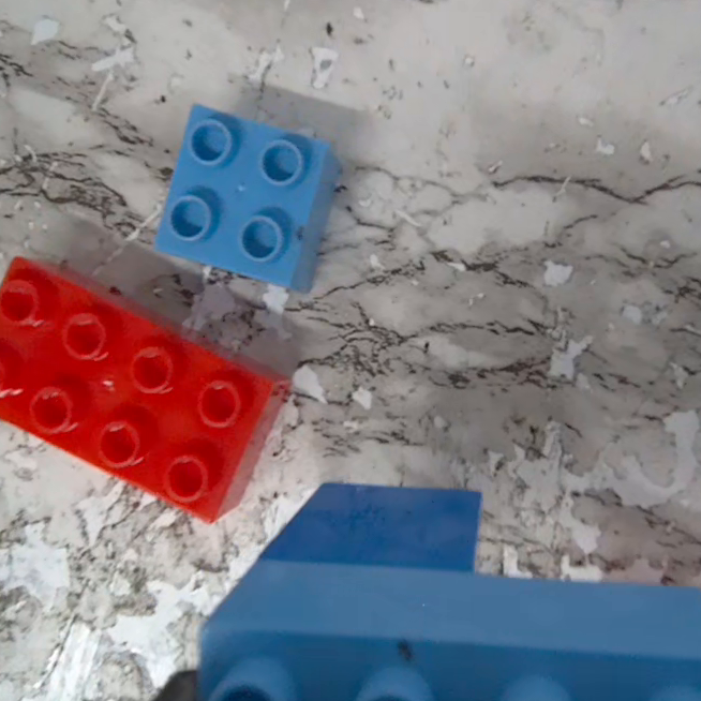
> To grasp the small blue brick @ 251,189, what opening width is needed (cm)?
3.5
> Say the depth of the small blue brick @ 251,189. Use cm.
16.0
